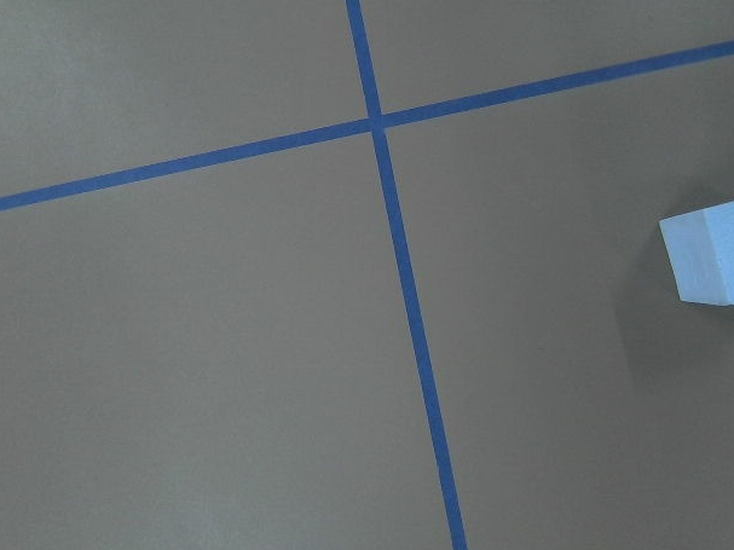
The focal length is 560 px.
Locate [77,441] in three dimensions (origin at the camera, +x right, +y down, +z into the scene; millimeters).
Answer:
(-220, 127, 429)

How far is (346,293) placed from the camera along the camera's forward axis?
1.350 ft

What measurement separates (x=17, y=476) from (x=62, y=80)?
306mm

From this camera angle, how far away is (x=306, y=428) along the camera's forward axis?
41.5 cm

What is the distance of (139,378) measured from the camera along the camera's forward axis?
425 millimetres

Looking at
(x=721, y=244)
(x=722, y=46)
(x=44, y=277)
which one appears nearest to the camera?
(x=721, y=244)

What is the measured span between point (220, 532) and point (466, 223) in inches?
11.53

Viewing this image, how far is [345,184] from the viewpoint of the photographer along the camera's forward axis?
0.411 m

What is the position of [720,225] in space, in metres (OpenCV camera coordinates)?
(0.209, -0.029, 0.329)

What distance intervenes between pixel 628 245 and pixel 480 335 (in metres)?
0.122

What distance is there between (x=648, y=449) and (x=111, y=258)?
1.365 feet

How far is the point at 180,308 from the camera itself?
422 millimetres

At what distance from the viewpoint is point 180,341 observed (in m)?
0.422

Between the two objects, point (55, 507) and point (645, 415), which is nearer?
point (645, 415)

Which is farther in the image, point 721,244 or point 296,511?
point 296,511

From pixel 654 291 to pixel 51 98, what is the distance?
46.9 centimetres

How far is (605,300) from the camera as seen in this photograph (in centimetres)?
39.7

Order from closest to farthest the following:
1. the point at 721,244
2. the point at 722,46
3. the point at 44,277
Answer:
1. the point at 721,244
2. the point at 722,46
3. the point at 44,277

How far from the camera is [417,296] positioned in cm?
40.7

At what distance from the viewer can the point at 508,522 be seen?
403 millimetres

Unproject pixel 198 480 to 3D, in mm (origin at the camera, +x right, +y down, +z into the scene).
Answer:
(-126, 154, 422)

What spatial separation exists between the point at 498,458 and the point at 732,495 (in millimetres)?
164
